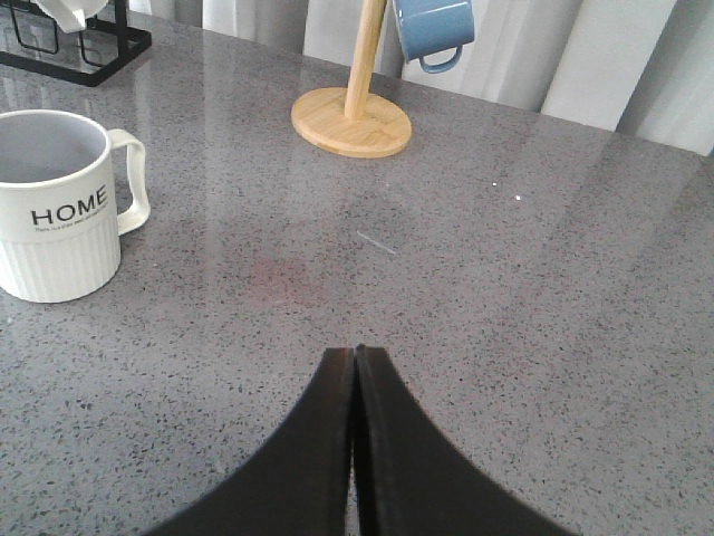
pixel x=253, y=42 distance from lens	70.7 cm
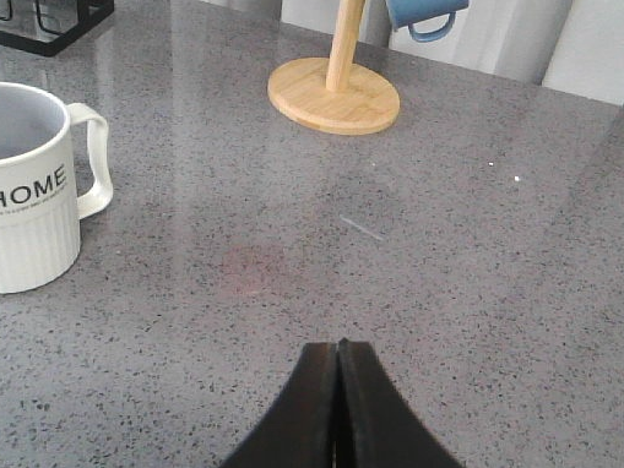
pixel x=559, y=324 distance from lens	41.1 cm
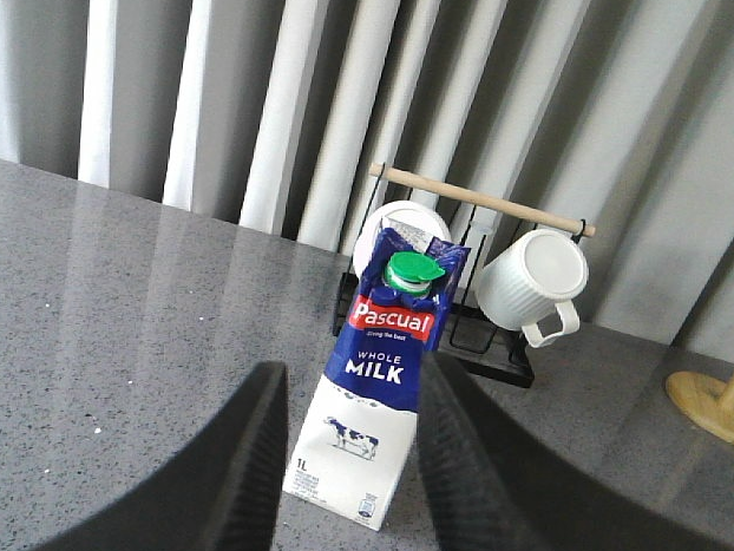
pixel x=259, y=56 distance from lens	72.6 cm
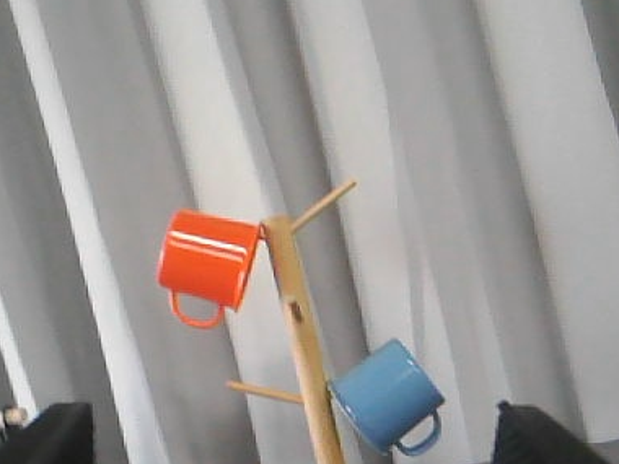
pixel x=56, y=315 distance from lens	84.5 cm
